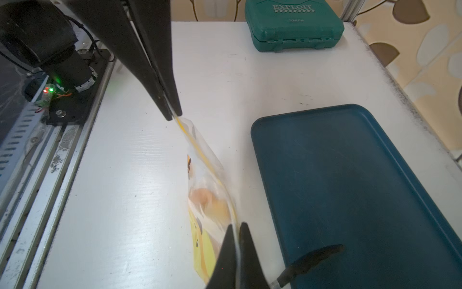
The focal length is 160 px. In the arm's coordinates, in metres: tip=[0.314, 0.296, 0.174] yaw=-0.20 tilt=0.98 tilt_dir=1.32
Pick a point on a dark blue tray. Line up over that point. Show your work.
Dark blue tray: pixel (347, 194)
Where the gripper would land: (225, 237)
Offset right in the image: about 0.200 m
Offset up in the image: about 0.062 m
Image right, in the arm's axes = (cos(yaw), sin(yaw)) = (cos(-0.20), sin(-0.20)) = (0.980, -0.199)
Image up, in the arm's axes = (-sin(yaw), cos(yaw)) = (0.199, 0.980)
Move = offset right * image right + offset up * image up = 0.200 * (0.980, -0.199) + 0.062 * (0.199, 0.980) = (0.208, 0.021) m
Target = tip + move = (0.314, 0.296) + (0.208, 0.021) = (0.522, 0.317) m
Length of the move = sqrt(0.208^2 + 0.021^2) = 0.209 m
Lined up before moving (within 0.02 m)? 0.209 >= 0.02, so no
